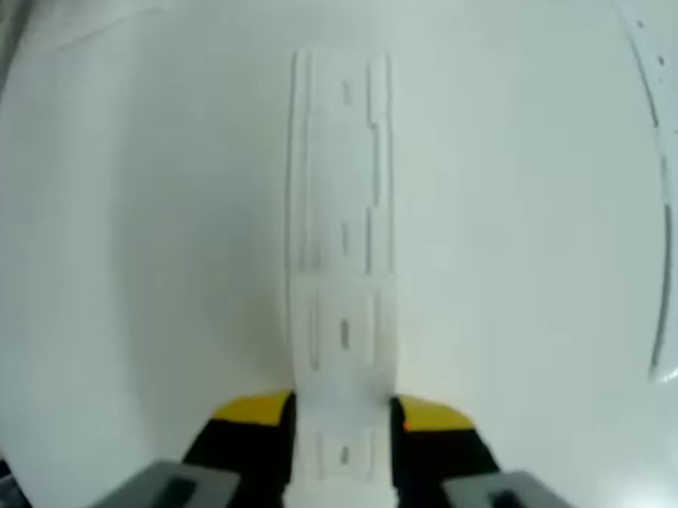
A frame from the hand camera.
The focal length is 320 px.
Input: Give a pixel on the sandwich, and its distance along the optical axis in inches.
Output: sandwich not found
Input: Estimate, in the real 3D scene, the distance from the point at (121, 391) to the point at (484, 87). (Unit: inches) Number only.
Output: 9.0
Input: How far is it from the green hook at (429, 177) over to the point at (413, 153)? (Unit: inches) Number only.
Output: no green hook in this image
Input: how far apart the white worktop at (556, 162) and the point at (460, 257)
(Unit: inches) Number only.
Output: 2.7
